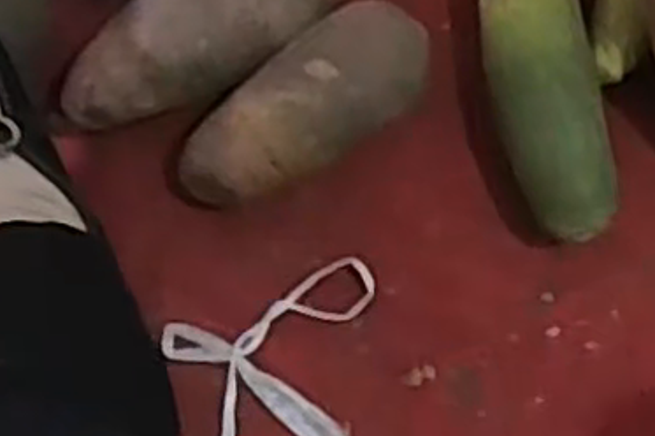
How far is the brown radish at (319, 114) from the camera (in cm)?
66.1
